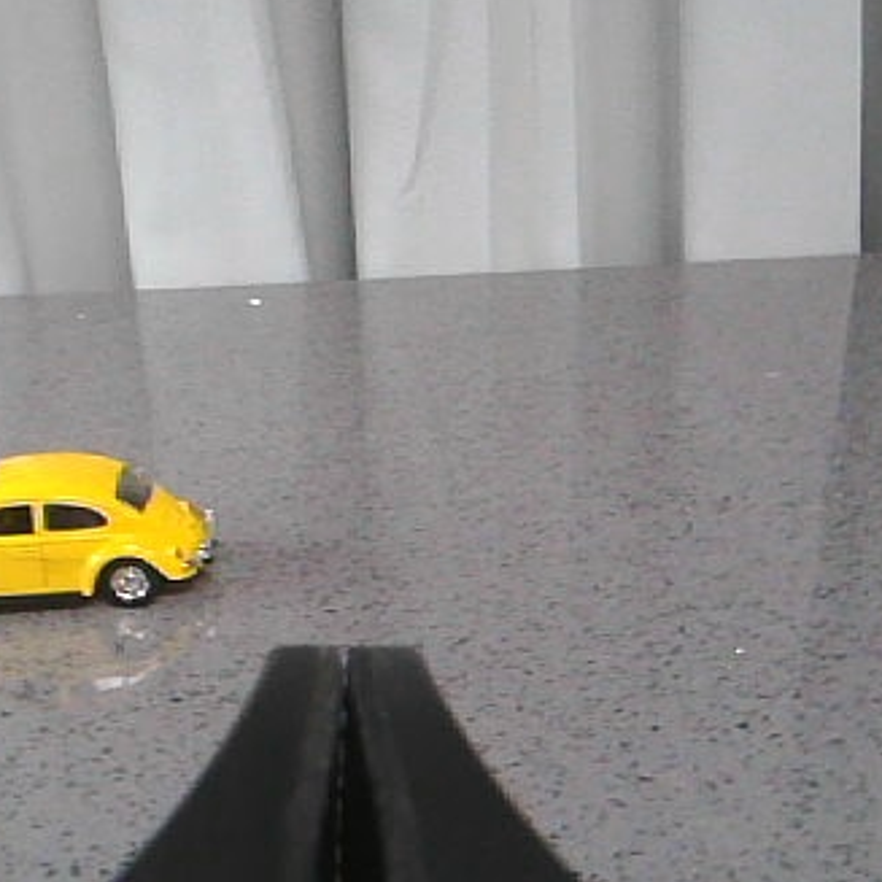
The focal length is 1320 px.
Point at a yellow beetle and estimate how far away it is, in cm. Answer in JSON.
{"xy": [55, 521], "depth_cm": 40.4}
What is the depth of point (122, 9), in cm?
72.5
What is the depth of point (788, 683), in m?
0.351
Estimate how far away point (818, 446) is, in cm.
49.6
